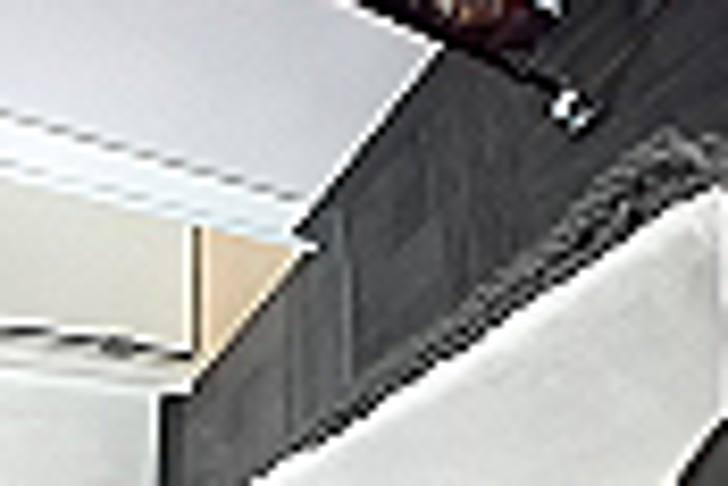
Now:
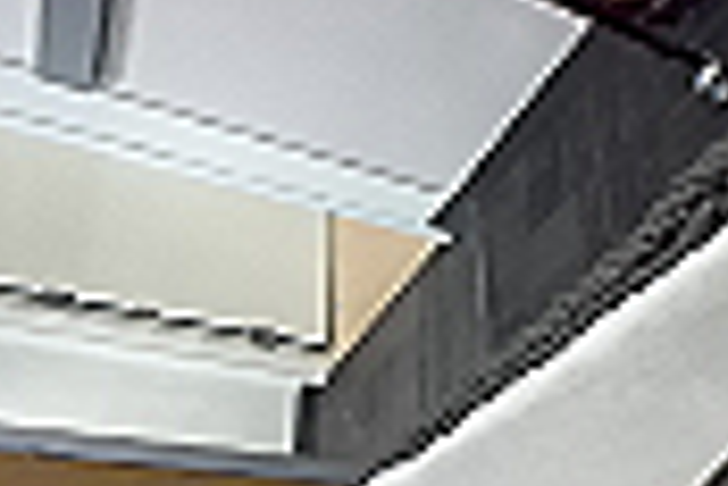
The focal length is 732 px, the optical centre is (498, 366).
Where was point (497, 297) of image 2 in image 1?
[363, 314]
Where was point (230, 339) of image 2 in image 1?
[80, 348]
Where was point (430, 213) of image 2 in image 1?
[295, 222]
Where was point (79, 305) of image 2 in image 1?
out of view
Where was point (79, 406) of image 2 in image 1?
out of view
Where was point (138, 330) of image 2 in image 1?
out of view
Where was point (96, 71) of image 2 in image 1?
out of view
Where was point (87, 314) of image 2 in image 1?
out of view
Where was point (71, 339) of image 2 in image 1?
out of view
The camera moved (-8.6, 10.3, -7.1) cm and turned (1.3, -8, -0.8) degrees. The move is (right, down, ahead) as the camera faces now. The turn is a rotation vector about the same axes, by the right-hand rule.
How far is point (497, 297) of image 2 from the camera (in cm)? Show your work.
Same point in image 1: (363, 314)
Lens distortion: small
Without the rotation = (363, 314) rotated by (-1.3, 8, 0.8) degrees = (467, 330)
Disparity in y = 330 - 297 = 33 px
Pixels from centre = 330 - 366 = -36 px
Depth = (focal length · move down - pixels from centre · move ahead) / disparity = (732 · 10.3 - (-36) · (-7.1)) / 33 = (7539.6 - 255.6) / 33 = 7284 / 33 = 220.7 cm
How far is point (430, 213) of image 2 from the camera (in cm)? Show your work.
Same point in image 1: (295, 222)
Lens distortion: small
Without the rotation = (295, 222) rotated by (-1.3, 8, 0.8) degrees = (404, 241)
Disparity in y = 241 - 213 = 28 px
Pixels from centre = 241 - 366 = -125 px
Depth = (focal length · move down - pixels from centre · move ahead) / disparity = (732 · 10.3 - (-125) · (-7.1)) / 28 = (7539.6 - 887.5) / 28 = 6652.1 / 28 = 237.6 cm
